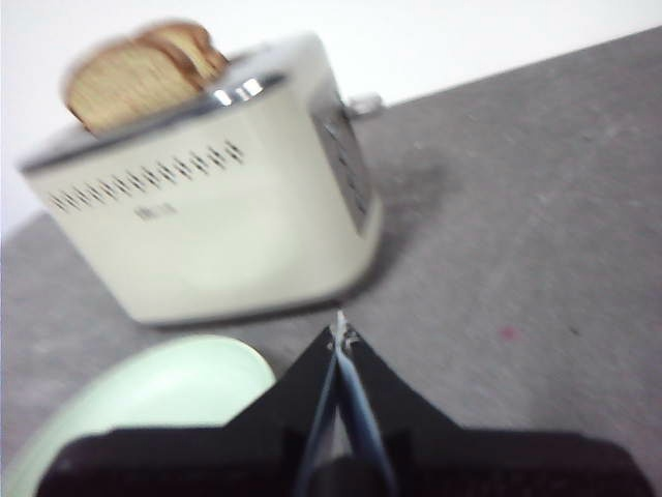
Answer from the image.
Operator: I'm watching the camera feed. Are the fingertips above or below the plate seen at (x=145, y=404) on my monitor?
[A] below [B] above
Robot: B
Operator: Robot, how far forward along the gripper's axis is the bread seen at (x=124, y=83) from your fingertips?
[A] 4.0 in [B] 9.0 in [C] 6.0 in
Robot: B
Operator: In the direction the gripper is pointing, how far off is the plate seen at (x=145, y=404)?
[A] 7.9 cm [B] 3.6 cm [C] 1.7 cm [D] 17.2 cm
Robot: D
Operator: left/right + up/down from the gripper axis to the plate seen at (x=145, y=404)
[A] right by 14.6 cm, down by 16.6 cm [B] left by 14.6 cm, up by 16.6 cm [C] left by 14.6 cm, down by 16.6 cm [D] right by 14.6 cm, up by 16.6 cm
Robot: C
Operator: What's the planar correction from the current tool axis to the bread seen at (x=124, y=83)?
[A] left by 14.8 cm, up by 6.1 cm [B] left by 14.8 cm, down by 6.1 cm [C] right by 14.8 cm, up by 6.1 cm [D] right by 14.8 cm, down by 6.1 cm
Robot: A
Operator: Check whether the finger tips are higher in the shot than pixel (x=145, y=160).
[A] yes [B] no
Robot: B
